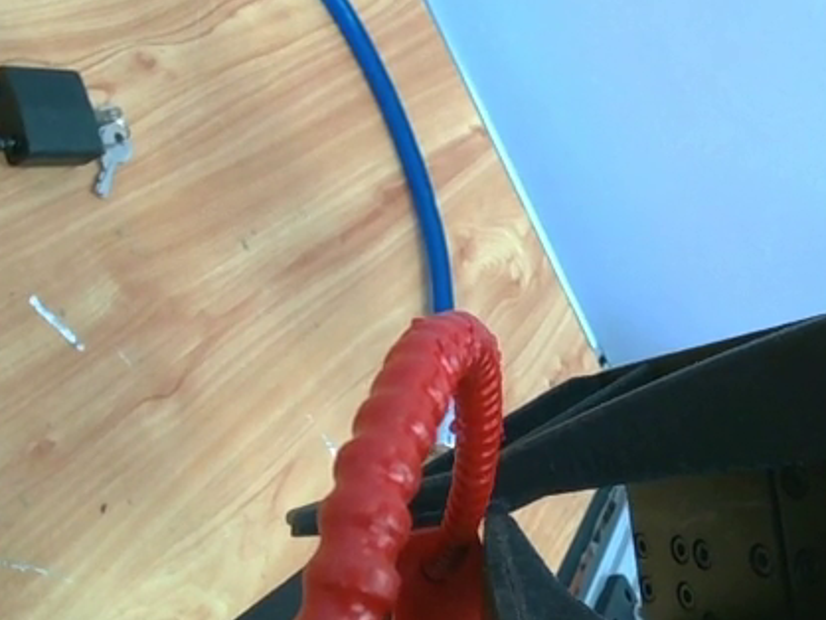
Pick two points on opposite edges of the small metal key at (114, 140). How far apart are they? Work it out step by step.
Actual size ≈ 2.8 cm
Endpoints: (113, 180), (115, 107)
Size in pixels = √((115 − 113)² + (180 − 107)²) = 73 px
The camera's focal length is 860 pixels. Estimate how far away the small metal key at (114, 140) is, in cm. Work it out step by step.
Depth = focal length × actual size ÷ size in pixels = 860 × 2.8 ÷ 73 = 33.0 cm
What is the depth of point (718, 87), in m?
0.614
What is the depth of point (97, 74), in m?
0.351
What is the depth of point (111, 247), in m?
0.340
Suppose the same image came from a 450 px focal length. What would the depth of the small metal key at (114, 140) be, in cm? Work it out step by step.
Depth = focal length × actual size ÷ size in pixels = 450 × 2.8 ÷ 73 = 17.3 cm
